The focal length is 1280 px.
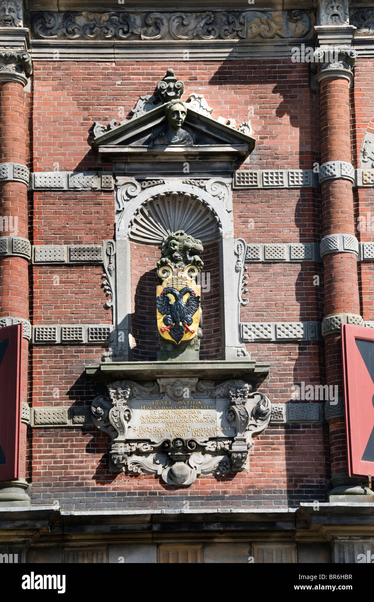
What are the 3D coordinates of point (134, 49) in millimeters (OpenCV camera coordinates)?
(-809, -3847, 19578)

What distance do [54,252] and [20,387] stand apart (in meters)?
2.19

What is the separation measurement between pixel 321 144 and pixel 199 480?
5.33 m

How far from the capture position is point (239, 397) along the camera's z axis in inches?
704

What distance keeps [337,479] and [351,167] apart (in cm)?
463

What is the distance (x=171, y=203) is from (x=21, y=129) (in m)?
2.48

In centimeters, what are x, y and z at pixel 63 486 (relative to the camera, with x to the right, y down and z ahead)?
(-170, 255, 1759)

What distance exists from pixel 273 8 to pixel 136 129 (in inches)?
116

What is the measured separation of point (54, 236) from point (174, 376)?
9.10 ft

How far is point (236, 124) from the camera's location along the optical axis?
762 inches

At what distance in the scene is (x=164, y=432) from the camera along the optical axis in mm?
17750

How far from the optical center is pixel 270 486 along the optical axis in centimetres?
1764

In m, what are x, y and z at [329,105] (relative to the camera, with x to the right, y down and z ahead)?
(2.11, -2.91, 19.02)

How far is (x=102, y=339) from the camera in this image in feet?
59.9

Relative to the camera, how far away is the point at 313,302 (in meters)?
18.5

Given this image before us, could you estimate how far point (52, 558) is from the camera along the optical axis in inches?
675

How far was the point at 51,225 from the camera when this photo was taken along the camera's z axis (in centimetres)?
1873

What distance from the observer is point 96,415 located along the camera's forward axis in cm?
1781
